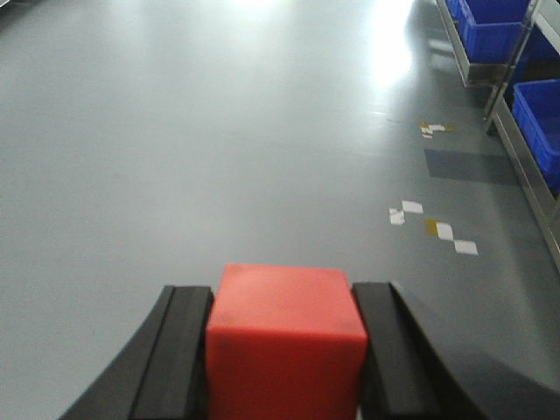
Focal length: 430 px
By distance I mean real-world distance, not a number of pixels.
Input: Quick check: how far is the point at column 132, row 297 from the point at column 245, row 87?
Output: 1.237 m
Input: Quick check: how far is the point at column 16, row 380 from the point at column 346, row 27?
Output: 2.433 m
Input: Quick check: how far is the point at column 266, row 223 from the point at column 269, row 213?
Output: 0.047 m
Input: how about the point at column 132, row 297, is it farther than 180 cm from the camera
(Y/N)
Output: N
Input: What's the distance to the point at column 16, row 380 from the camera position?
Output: 1.048 m
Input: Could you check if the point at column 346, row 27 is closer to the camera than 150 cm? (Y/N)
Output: N
